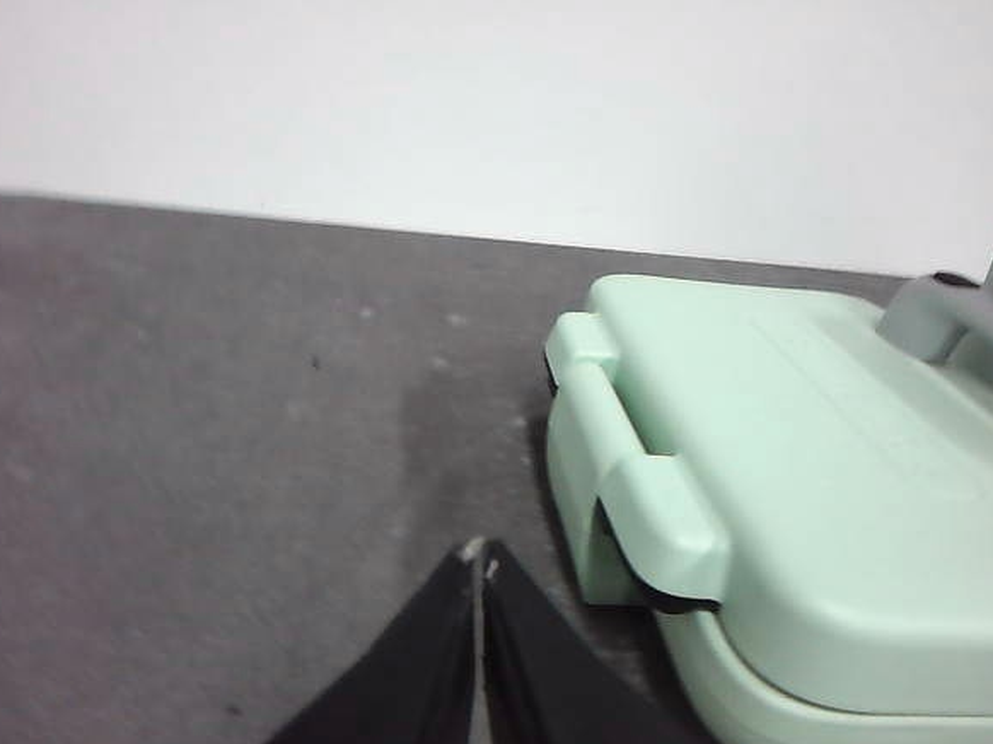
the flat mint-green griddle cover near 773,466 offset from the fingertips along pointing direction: 12.6 cm
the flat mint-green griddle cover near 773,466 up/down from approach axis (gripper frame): down 4.5 cm
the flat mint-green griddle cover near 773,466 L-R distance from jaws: right 9.7 cm
